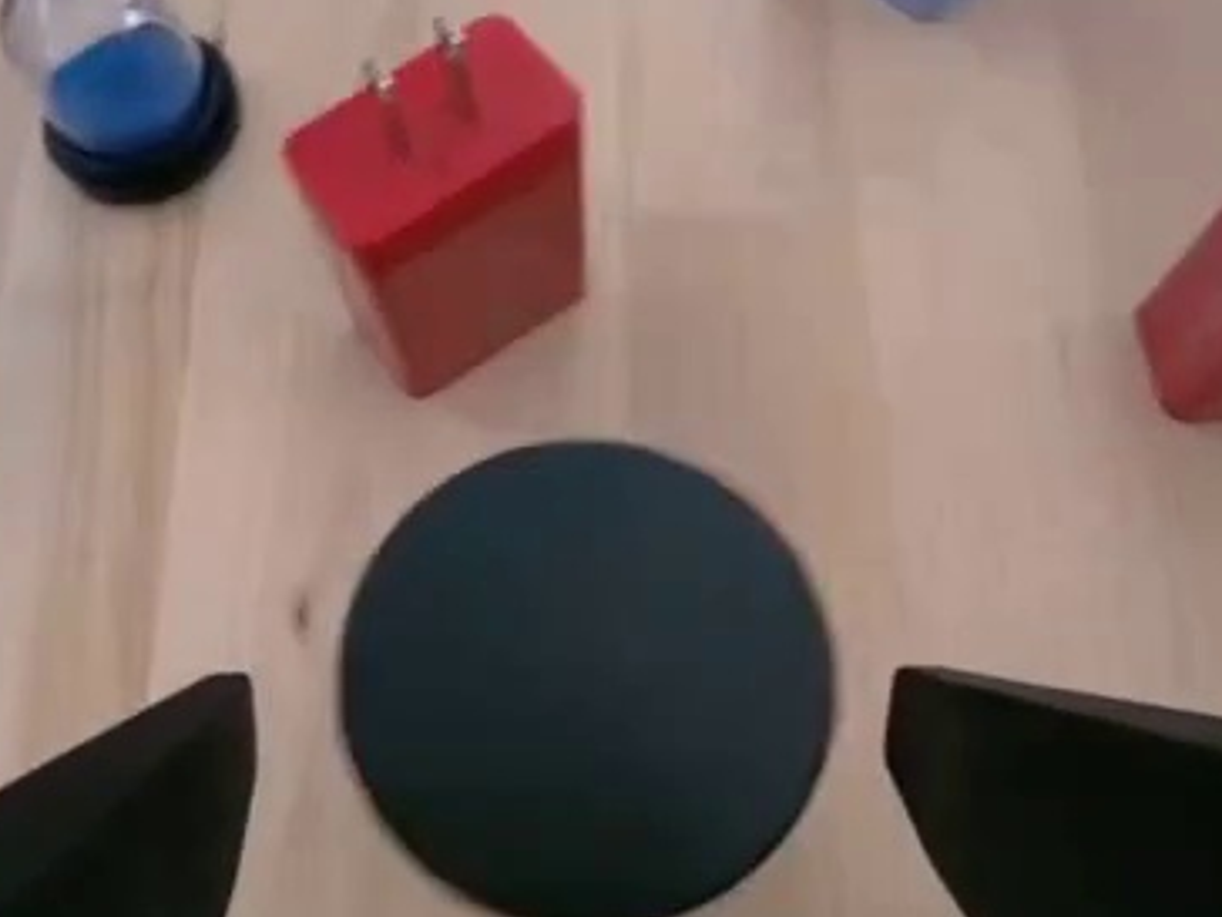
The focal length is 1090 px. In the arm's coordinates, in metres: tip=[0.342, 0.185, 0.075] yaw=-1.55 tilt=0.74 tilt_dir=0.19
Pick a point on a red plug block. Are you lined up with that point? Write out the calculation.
Red plug block: pixel (438, 166)
Where the gripper would land if lowered vertically: (620, 824)
Gap right in the image ≈ -0.024 m
Gap up in the image ≈ 0.098 m
Image right, in the arm's axes = (cos(yaw), sin(yaw)) = (cos(-1.55), sin(-1.55)) = (0.021, -1.000)
Image up, in the arm's axes = (-sin(yaw), cos(yaw)) = (1.000, 0.021)
Move = gap right * image right + gap up * image up = -0.024 * (0.021, -1.000) + 0.098 * (1.000, 0.021) = (0.097, 0.026) m
Target = tip + move = (0.342, 0.185) + (0.097, 0.026) = (0.439, 0.211) m
Distance to move = sqrt(0.097^2 + 0.026^2) = 0.100 m
Lined up (within 0.02 m)? 0.100 >= 0.02, so no
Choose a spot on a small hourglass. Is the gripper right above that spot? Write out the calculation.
Small hourglass: pixel (132, 75)
Where the gripper would land if lowered vertically: (620, 824)
Gap right in the image ≈ -0.096 m
Gap up in the image ≈ 0.151 m
Image right, in the arm's axes = (cos(yaw), sin(yaw)) = (cos(-1.55), sin(-1.55)) = (0.021, -1.000)
Image up, in the arm's axes = (-sin(yaw), cos(yaw)) = (1.000, 0.021)
Move = gap right * image right + gap up * image up = -0.096 * (0.021, -1.000) + 0.151 * (1.000, 0.021) = (0.149, 0.099) m
Target = tip + move = (0.342, 0.185) + (0.149, 0.099) = (0.491, 0.284) m
Distance to move = sqrt(0.149^2 + 0.099^2) = 0.179 m
Lined up (within 0.02 m)? 0.179 >= 0.02, so no
